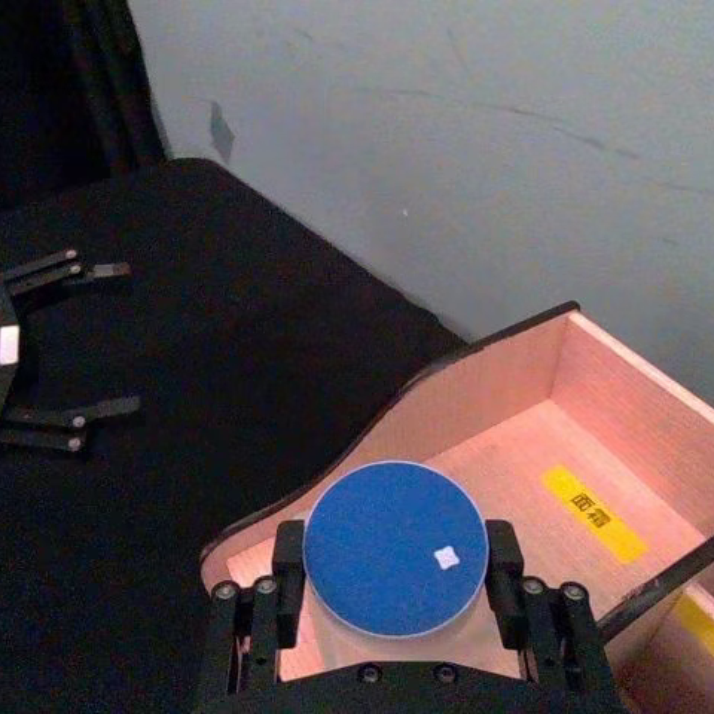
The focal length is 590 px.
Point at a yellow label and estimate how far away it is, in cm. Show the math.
Location: (577, 499)
Edge pixels: (550, 470), (636, 556)
Size in the image = √((636 − 550)² + (556 − 470)²) = 122 px
True size ≈ 4.8 cm
Distance from the camera = focal length × true size ÷ size in the image = 590 × 4.8 ÷ 122 = 23.2 cm
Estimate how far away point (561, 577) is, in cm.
22.5
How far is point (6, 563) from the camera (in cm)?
33.5
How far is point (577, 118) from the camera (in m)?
0.292
